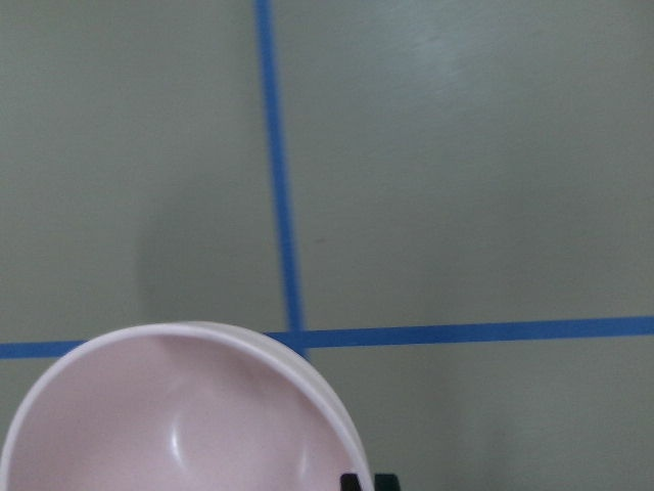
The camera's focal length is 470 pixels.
Input: please estimate depth for the spot at pixel [576, 418]
(a) 16 in (b) 10 in (c) 39 in (d) 25 in
Output: b
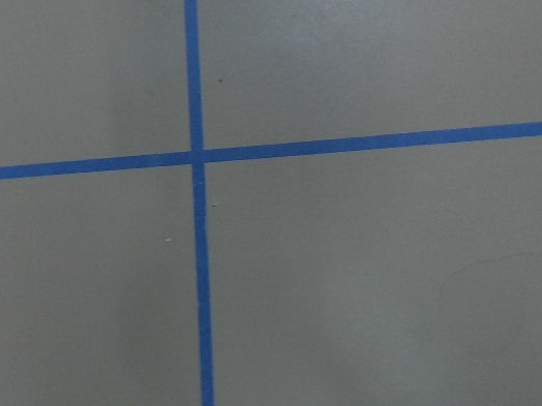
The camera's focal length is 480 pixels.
Input: please estimate depth for the spot at pixel [430, 68]
(a) 20 in (b) 42 in (c) 29 in (d) 14 in
Output: d
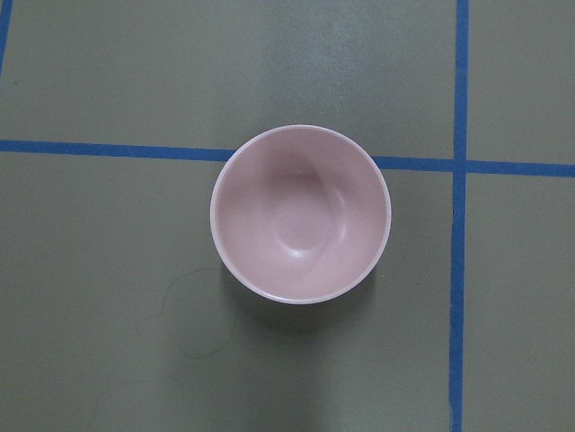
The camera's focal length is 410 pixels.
Input: please estimate depth for the spot at pixel [473, 140]
(a) 20 in (b) 13 in
Output: b
